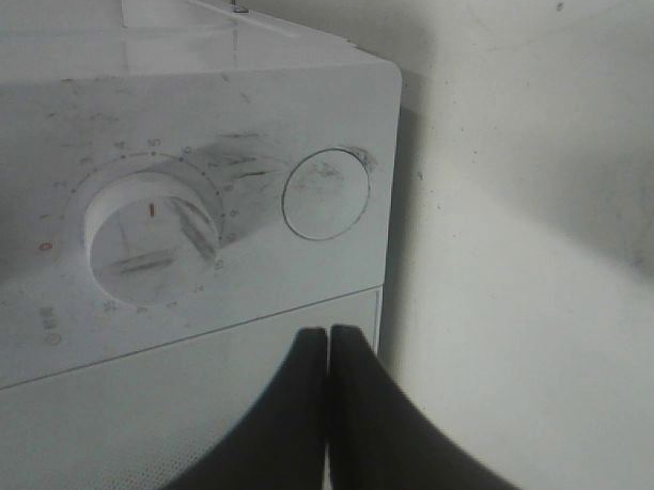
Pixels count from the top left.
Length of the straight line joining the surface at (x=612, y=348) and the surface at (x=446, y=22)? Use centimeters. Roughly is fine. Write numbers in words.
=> Twelve centimetres.
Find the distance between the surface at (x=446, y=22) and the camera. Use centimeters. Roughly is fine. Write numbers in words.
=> Nineteen centimetres.
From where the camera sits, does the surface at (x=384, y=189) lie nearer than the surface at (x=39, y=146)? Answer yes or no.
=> No.
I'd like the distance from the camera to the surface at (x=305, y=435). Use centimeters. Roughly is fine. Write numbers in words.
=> Eight centimetres.
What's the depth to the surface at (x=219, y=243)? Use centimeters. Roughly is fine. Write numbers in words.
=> Eighteen centimetres.
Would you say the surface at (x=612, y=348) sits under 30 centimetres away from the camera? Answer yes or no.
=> Yes.
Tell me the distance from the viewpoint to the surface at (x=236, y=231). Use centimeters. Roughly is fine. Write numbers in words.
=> Eighteen centimetres.
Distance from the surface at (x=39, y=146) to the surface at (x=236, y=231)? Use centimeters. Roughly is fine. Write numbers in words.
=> Six centimetres.
